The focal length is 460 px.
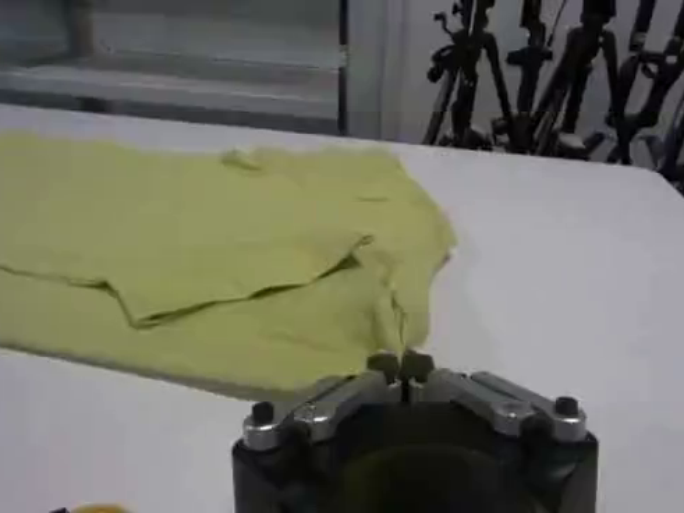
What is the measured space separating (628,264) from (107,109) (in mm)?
1644

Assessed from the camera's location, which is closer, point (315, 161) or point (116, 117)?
point (315, 161)

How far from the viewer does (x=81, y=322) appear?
0.287 metres

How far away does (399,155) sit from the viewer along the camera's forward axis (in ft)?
1.840

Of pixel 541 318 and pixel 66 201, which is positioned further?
pixel 66 201

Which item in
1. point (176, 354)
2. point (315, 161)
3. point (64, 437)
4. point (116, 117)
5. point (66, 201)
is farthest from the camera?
point (116, 117)

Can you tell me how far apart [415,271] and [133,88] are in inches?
41.00

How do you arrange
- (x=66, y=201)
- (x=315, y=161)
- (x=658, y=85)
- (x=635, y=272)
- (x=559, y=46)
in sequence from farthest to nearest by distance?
(x=559, y=46), (x=658, y=85), (x=315, y=161), (x=66, y=201), (x=635, y=272)

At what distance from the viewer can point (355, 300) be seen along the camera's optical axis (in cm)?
29.5

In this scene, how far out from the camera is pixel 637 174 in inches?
20.22

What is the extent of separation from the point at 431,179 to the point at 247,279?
10.04 inches

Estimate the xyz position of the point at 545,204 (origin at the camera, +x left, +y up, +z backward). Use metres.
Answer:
(-0.202, 0.052, -0.440)

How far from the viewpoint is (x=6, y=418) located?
0.747 ft

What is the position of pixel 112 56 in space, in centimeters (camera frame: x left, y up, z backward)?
(67.9, 59.4, -145.0)

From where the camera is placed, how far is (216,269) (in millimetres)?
322

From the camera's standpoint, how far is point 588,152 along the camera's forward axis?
3.691 feet

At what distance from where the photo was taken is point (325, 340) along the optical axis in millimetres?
268

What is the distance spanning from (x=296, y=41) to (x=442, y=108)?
21.24 inches

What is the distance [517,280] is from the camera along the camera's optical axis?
1.063 ft

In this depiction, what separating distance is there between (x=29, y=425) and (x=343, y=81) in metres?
0.809

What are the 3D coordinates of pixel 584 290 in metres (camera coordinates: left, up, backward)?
(-0.173, -0.024, -0.313)

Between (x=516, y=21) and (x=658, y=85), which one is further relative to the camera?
(x=516, y=21)

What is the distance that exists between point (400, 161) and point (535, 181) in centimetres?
15.5
